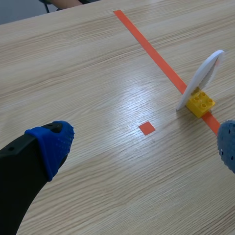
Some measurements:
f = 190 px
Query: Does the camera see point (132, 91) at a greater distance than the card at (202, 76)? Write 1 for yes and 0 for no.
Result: 1
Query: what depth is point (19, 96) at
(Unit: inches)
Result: 13.6 in
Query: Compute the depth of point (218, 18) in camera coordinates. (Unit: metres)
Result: 0.453 m
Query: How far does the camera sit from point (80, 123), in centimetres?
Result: 31.4 cm
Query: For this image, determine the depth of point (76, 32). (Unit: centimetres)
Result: 43.7 cm
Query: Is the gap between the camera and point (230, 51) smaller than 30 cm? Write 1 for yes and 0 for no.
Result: 0
